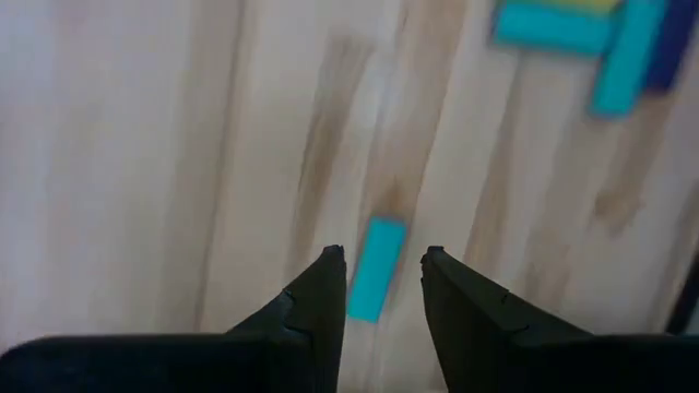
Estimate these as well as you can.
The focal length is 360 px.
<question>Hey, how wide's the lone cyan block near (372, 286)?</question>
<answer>approx. 2.5 centimeters</answer>
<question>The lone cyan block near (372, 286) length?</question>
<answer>approx. 7.8 centimeters</answer>
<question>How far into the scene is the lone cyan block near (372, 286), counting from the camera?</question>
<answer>approx. 25.3 centimeters</answer>
